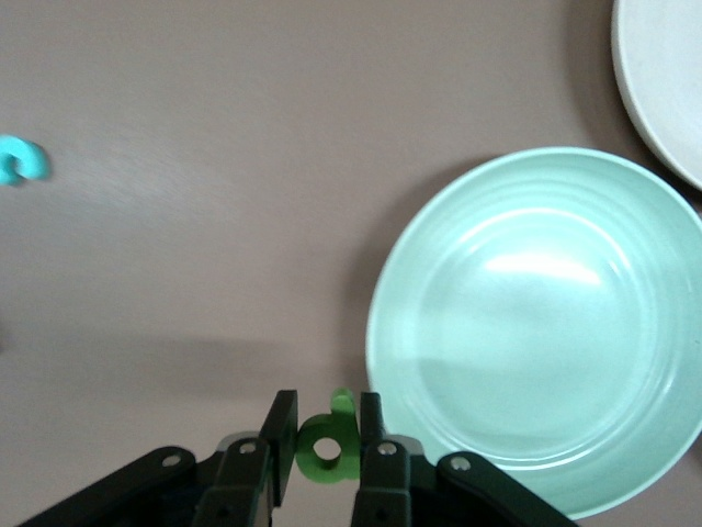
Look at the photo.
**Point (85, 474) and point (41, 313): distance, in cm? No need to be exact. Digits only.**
9

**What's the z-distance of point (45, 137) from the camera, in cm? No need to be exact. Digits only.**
21

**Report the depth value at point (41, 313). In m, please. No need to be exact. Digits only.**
0.22

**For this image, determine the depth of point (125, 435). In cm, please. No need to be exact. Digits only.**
23

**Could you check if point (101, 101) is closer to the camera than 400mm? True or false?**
True

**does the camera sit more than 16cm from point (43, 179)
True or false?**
True

